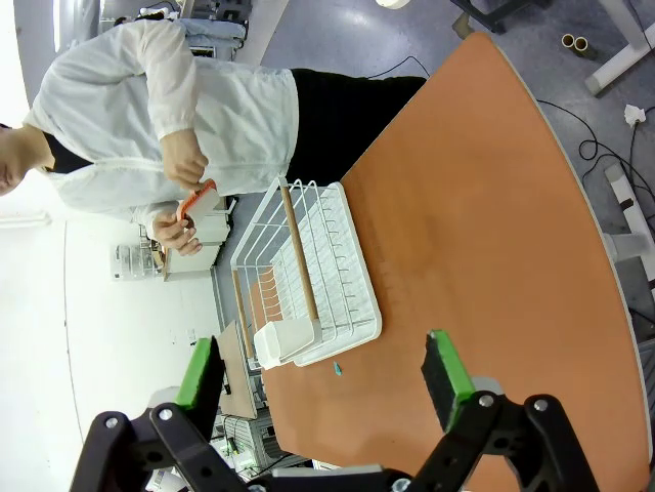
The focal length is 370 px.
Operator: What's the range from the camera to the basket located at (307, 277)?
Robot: 604 mm
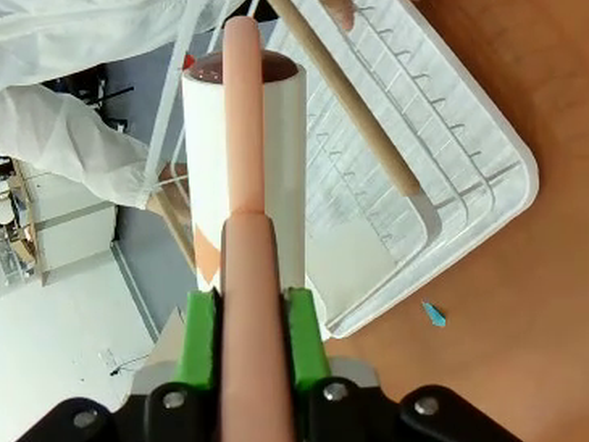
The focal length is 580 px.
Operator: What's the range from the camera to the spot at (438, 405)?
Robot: 103 mm
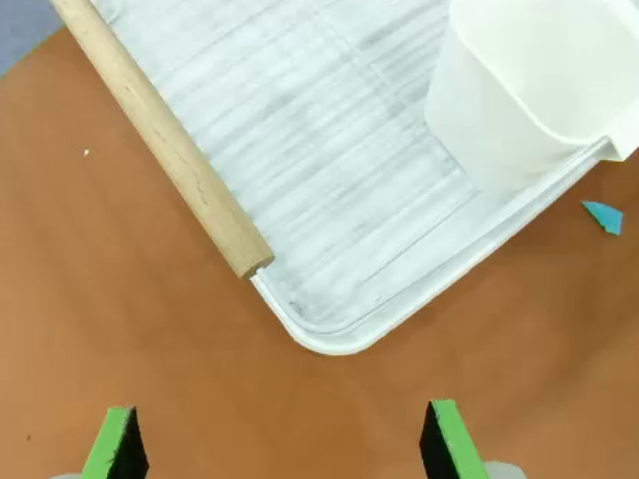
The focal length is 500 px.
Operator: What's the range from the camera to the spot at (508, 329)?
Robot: 284 mm
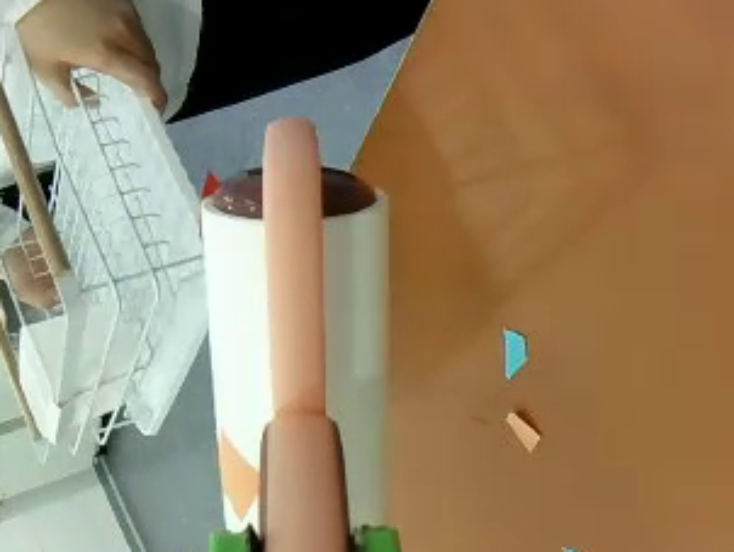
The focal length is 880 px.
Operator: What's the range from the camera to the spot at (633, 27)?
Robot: 453 mm
